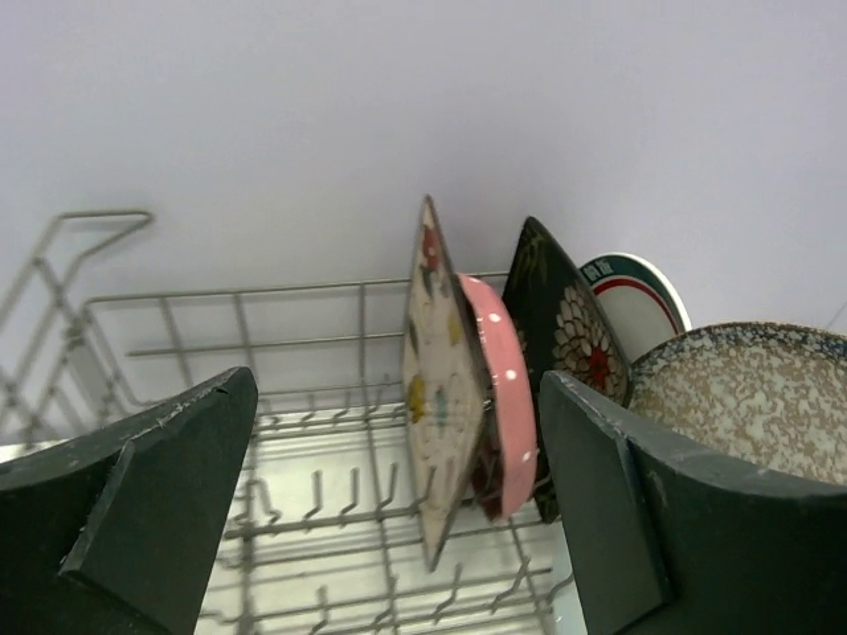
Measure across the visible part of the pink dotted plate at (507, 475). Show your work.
True size ≈ 15.5 cm
Edges: (493, 289), (507, 516)
Size in the image = √((507 - 493)² + (516 - 289)²) = 227 px
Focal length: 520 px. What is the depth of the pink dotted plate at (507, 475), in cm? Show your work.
Depth = focal length × true size / size in the image = 520 × 15.5 / 227 = 35.5 cm
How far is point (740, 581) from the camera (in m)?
0.060
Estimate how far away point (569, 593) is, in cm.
37.5
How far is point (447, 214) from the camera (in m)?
0.442
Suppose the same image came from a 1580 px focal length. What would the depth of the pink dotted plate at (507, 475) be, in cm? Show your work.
Depth = focal length × true size / size in the image = 1580 × 15.5 / 227 = 107.9 cm
